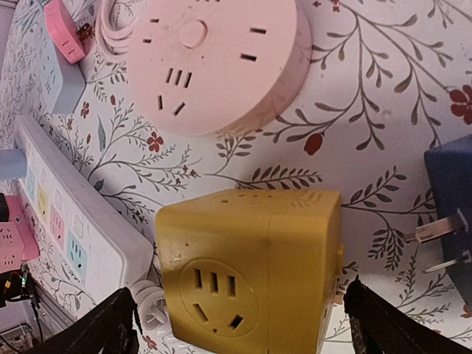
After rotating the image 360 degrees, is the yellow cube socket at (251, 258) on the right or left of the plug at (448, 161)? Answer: left
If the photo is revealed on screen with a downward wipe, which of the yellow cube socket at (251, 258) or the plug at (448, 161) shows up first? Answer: the plug
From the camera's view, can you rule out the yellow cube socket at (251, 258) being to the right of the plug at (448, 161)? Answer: yes
